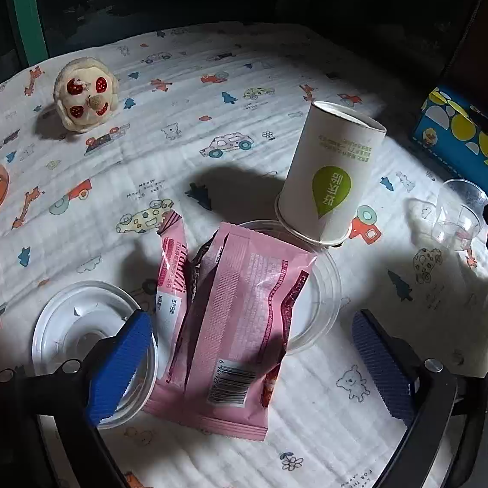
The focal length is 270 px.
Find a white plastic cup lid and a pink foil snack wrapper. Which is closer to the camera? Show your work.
White plastic cup lid: pixel (86, 312), depth ~ 15.6 cm
Pink foil snack wrapper: pixel (230, 353), depth ~ 12.8 cm
Compare the depths: 12.8 < 15.6
Closer: pink foil snack wrapper
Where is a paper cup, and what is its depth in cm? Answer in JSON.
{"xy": [340, 141], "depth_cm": 14.1}
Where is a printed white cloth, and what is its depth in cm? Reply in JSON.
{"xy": [203, 89], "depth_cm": 30.9}
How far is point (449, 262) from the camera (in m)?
0.209
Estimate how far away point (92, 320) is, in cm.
15.4
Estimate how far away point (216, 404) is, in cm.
12.7
